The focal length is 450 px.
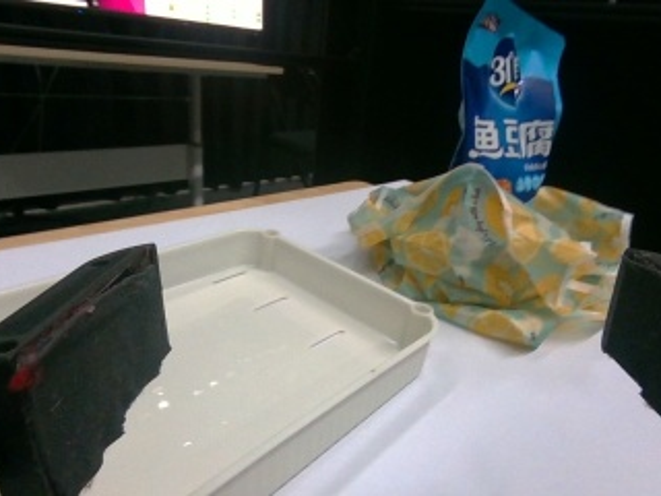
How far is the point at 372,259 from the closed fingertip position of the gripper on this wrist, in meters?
0.363

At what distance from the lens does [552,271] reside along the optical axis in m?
0.339

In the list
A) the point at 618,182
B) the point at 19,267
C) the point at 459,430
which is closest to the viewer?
the point at 459,430

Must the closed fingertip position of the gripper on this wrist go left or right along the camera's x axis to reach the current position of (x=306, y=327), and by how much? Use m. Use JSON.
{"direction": "left", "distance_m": 0.031}

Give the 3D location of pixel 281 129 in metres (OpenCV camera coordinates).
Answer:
(-0.283, -0.700, 2.656)

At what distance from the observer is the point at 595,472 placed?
0.805 feet

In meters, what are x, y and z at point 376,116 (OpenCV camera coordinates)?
(0.168, -0.470, 1.604)

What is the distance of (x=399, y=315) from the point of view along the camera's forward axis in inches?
12.92

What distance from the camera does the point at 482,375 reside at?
31.5 cm

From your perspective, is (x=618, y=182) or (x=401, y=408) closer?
(x=401, y=408)

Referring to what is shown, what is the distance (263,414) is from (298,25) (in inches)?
92.89

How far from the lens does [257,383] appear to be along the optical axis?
0.286m

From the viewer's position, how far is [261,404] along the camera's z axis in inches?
10.65

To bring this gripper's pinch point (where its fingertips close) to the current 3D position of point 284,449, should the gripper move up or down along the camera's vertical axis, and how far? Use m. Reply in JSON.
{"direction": "down", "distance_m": 0.088}

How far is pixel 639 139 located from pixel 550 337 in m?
0.786

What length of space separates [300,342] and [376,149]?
139.8 cm

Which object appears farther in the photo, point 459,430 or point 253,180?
point 253,180

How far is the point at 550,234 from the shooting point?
344mm

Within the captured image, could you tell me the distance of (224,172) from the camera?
2572 mm

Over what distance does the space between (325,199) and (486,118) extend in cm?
29.3

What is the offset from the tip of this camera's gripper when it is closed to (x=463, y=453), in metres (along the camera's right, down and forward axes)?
(0.063, 0.109, 0.137)

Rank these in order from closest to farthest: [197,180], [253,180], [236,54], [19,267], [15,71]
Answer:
[19,267], [236,54], [15,71], [197,180], [253,180]

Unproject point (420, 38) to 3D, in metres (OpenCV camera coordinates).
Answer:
(0.285, -0.662, 1.404)

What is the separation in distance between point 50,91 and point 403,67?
1.286 m

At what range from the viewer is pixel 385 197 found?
437 mm

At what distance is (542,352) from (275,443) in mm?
240
